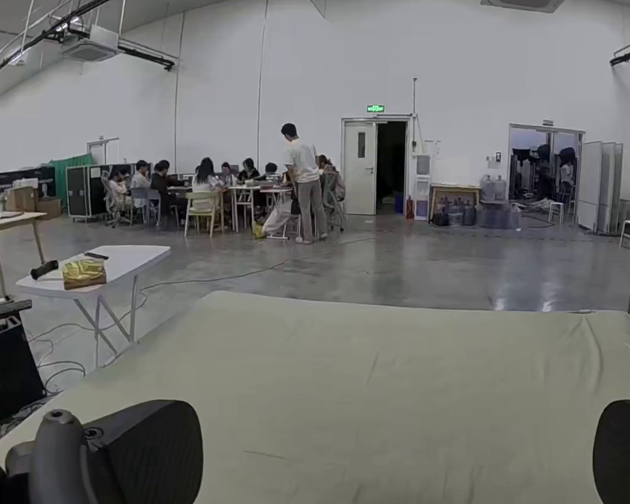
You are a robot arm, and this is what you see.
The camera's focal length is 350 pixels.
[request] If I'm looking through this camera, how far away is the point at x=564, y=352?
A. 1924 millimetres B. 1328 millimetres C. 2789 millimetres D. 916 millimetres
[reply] D.
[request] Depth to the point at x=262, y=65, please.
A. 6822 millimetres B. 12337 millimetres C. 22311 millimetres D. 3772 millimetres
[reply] A.
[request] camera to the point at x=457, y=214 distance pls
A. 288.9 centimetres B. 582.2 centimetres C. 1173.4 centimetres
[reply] B.
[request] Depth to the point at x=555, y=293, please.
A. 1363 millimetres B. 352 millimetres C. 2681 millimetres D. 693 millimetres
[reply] C.
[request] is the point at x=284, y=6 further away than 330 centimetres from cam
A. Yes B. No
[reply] A.
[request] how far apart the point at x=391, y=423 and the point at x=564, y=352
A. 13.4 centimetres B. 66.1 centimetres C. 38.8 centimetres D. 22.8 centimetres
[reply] B.
